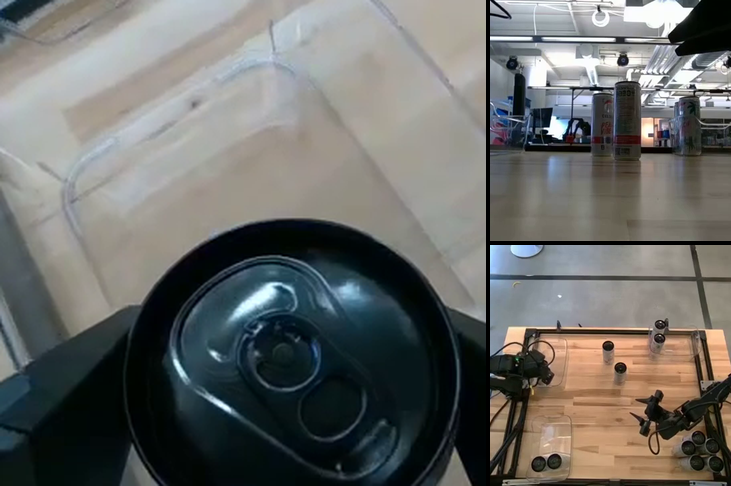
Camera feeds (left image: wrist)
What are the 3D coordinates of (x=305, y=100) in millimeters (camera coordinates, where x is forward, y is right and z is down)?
(265, 32, -73)

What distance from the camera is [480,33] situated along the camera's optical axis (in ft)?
0.84

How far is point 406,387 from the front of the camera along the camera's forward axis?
8.5cm

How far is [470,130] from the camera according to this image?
0.808 feet

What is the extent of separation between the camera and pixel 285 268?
0.09 metres

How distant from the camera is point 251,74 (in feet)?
0.90

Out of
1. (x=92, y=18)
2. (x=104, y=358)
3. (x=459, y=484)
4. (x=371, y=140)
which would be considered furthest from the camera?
(x=92, y=18)

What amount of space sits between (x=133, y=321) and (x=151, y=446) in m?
0.02

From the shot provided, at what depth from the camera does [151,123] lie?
27.7 cm

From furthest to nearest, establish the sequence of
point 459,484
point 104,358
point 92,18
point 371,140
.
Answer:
1. point 92,18
2. point 371,140
3. point 459,484
4. point 104,358

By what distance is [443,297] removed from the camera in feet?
0.76

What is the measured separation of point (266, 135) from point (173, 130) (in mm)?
50

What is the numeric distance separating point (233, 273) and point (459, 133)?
7.65 inches

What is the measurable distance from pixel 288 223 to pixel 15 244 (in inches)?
8.62

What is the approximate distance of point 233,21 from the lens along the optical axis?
28.3cm

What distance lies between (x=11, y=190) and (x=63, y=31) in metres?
0.10

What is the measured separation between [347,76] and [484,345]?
20.6 cm

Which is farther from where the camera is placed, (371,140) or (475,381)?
(371,140)

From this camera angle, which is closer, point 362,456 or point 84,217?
point 362,456

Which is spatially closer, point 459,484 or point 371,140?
point 459,484

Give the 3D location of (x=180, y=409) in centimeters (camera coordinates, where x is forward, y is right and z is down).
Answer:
(8.5, -1.0, 2.7)

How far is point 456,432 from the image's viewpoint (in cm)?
8.3

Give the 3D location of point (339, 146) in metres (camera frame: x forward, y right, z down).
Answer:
(0.256, 0.048, -0.048)
